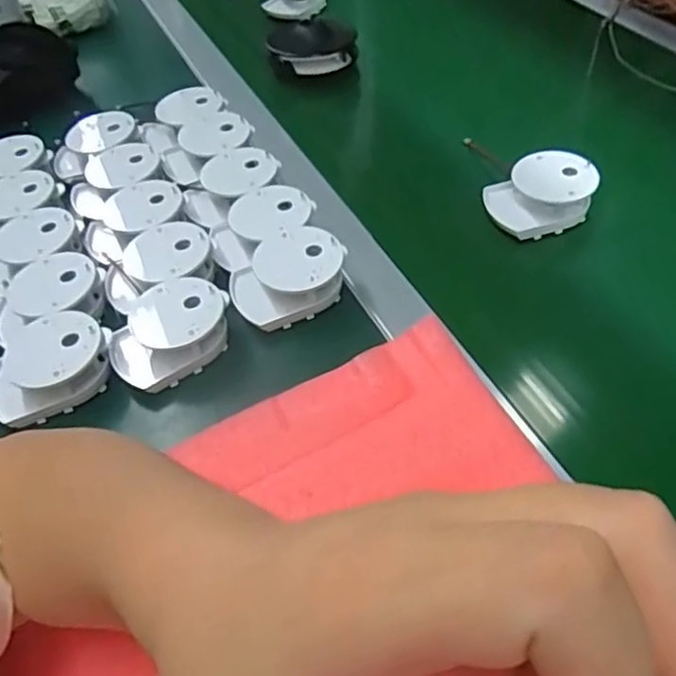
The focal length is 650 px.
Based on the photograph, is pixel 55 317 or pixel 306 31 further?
pixel 306 31

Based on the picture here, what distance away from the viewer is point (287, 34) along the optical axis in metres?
0.711

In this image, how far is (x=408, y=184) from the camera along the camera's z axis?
108.4 cm

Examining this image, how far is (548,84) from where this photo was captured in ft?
3.053

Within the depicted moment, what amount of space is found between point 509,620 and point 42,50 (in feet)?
2.454

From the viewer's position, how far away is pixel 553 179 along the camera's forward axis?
505 millimetres

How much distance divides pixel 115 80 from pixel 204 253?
1.633 feet

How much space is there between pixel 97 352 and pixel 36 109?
0.411 metres

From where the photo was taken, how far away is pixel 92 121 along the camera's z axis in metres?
0.607

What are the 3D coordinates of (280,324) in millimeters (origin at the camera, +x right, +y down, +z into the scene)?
(-40, -10, 455)

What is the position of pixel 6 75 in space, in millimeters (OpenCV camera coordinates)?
(-331, -262, 653)

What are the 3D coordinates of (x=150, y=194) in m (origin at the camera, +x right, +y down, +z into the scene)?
(-0.152, -0.117, 0.530)

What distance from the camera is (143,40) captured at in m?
0.855

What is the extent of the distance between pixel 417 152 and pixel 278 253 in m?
0.661

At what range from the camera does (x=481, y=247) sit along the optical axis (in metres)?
1.072

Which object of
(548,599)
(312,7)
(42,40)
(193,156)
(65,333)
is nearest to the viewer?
(548,599)

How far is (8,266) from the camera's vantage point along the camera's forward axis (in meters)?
0.487

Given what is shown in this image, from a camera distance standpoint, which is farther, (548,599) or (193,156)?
(193,156)

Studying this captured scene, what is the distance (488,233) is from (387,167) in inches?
7.88

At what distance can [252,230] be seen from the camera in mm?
486

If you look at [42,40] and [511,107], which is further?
[511,107]

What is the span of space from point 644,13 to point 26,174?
26.38 inches

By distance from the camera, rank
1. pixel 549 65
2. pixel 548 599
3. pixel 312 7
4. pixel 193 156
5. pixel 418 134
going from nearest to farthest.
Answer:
1. pixel 548 599
2. pixel 193 156
3. pixel 312 7
4. pixel 549 65
5. pixel 418 134
